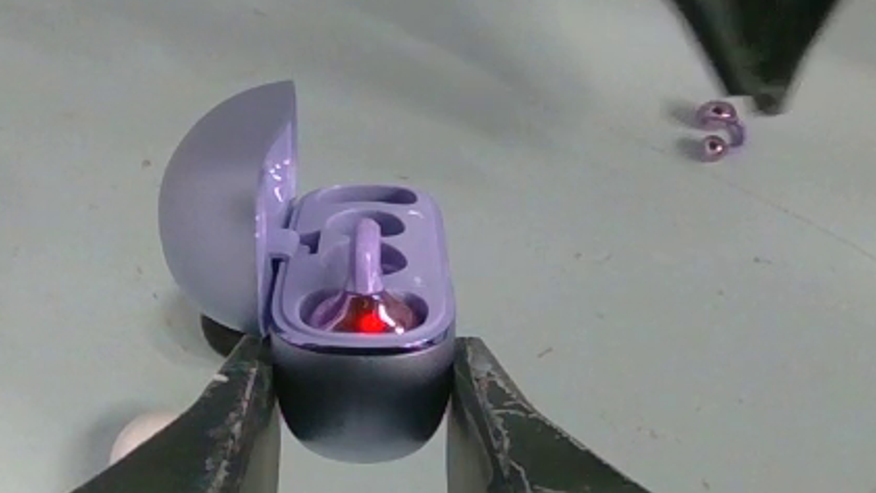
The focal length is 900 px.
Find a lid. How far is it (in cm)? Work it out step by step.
Position in the image: (225, 196)
Edge pixels: (158, 205), (285, 208)
Size in the image = √((285 - 158)² + (208 - 205)²) = 127 px
True size ≈ 1.8 cm
Distance from the camera = focal length × true size / size in the image = 900 × 1.8 / 127 = 12.8 cm
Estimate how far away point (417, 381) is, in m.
0.123
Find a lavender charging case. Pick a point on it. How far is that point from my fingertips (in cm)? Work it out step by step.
Where the fingertips would meet: at (373, 359), depth ≈ 14.9 cm
Lavender charging case: at (256, 242), depth ≈ 12.4 cm
Ahead = object depth - fingertip depth = 12.4 - 14.9 = -2.5 cm
Right of the fingertips ≈ -1.6 cm
Down from the fingertips ≈ -1.9 cm
Distance = √(ahead² + right² + down²) = √((-2.5)² + (-1.6)² + (-1.9)²) = 3.5 cm
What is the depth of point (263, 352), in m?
0.126
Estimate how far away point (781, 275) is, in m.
0.404
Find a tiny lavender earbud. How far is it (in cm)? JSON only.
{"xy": [361, 310], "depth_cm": 12.6}
